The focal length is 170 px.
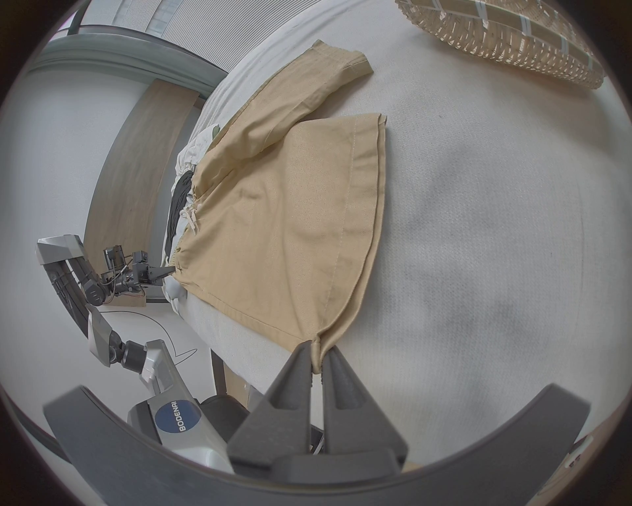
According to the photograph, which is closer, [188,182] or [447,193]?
[447,193]

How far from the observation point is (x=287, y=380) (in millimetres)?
60

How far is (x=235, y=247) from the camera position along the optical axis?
0.223 m

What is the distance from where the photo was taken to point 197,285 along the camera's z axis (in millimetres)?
286

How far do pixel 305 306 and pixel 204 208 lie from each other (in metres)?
0.288

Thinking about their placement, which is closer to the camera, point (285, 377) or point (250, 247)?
point (285, 377)

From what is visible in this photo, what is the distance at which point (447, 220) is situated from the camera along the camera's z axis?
91 millimetres

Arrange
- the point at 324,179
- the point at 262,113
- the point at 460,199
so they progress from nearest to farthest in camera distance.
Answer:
the point at 460,199 < the point at 324,179 < the point at 262,113

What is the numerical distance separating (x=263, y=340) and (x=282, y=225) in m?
0.137

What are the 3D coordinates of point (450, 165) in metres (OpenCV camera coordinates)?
(0.091, -0.060, 0.088)

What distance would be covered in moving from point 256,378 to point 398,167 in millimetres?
290

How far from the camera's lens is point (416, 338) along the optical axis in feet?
0.313

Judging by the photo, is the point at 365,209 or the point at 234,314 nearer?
the point at 365,209

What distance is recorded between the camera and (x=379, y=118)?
10.6cm

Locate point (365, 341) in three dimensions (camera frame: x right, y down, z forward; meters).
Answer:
(0.037, 0.065, 0.117)

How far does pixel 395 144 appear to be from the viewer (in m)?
0.112

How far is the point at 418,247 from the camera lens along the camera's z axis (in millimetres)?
102

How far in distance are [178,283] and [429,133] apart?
23.26 inches

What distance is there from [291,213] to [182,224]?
0.489 metres

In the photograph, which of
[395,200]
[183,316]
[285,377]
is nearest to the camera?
[285,377]

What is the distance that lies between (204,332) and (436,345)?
42.2 cm

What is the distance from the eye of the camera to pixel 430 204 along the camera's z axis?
98 mm

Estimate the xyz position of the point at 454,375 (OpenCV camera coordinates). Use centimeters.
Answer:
(9.0, 7.8, 7.6)
